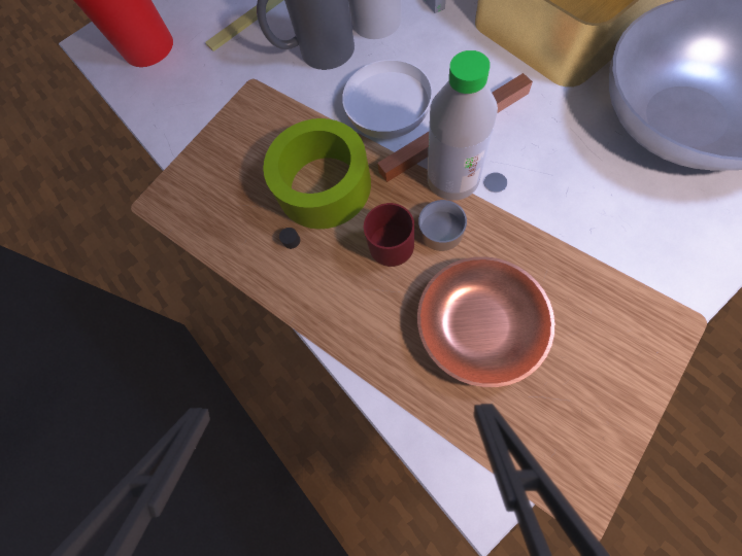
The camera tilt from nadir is 20 deg.
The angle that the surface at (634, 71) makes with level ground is 41 deg.
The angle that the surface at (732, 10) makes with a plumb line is 11 deg.
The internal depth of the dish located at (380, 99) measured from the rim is 0.6 in.
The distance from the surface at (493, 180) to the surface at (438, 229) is 3.3 in.
